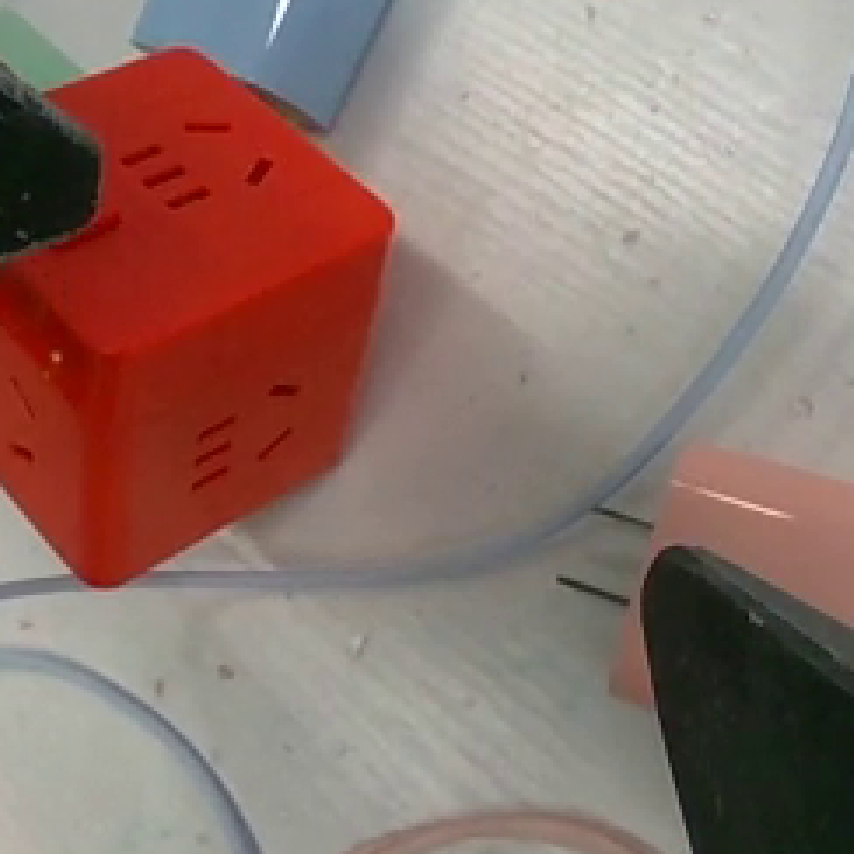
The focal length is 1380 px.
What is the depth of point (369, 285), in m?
0.23
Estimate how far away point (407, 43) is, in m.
0.27
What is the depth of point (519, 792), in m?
0.24
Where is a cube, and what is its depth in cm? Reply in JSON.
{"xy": [148, 376], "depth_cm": 20.2}
